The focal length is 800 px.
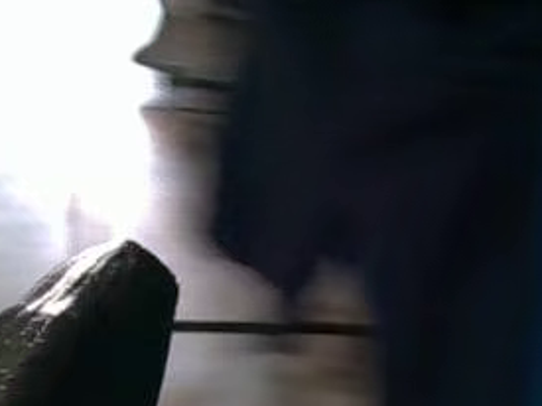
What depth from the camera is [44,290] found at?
0.288 ft

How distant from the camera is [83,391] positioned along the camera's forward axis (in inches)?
2.94

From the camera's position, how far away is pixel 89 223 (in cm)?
136.4

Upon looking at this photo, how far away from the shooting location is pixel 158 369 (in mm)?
98

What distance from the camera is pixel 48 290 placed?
3.41 inches

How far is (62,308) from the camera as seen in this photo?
0.079 metres
